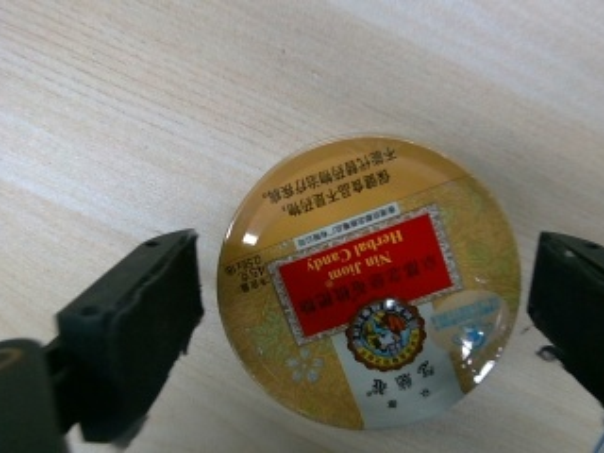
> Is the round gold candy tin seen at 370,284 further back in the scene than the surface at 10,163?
No
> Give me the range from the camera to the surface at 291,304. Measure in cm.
9.6 centimeters.
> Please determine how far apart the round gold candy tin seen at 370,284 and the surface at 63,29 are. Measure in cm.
I get 10.6 centimeters.
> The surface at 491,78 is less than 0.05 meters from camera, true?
No
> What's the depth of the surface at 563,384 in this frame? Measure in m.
It's roughly 0.117 meters from the lens.
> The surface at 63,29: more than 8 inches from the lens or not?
No
